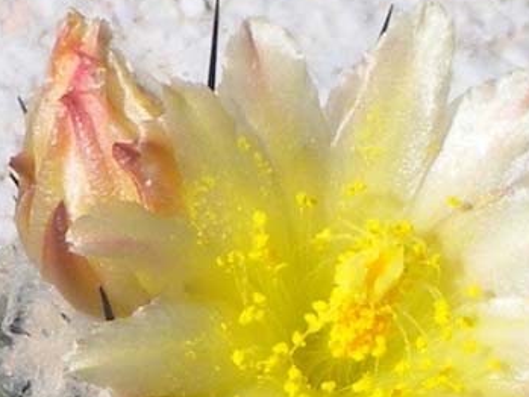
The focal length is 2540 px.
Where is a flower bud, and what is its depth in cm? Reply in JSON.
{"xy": [87, 164], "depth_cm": 16.7}
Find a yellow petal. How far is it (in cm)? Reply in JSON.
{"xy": [394, 106], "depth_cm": 17.8}
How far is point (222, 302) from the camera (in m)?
0.174
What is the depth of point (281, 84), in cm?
17.5
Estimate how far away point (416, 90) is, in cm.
17.8
